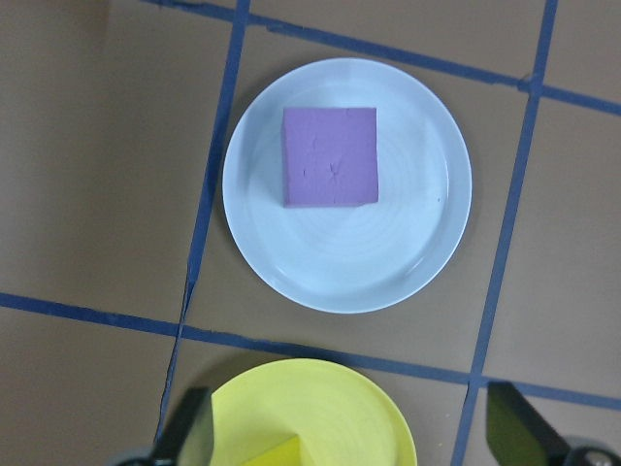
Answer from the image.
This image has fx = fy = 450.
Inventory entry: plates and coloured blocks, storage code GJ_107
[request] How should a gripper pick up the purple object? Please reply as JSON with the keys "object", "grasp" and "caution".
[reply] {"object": "purple block", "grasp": "close the jaws on two opposite sides", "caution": "avoid pushing or tipping the plate beneath it"}
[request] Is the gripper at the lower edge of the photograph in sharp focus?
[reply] No, the parts of the gripper at the lower edge appear blurred.
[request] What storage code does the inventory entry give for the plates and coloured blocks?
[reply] The storage code given is GJ_107.
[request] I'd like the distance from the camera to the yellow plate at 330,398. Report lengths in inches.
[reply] 14.0 inches.
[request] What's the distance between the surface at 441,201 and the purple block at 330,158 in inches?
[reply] 4.6 inches.
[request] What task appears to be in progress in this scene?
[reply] Sorting or placing blocks on plates
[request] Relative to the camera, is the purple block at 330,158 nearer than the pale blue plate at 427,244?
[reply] Yes.
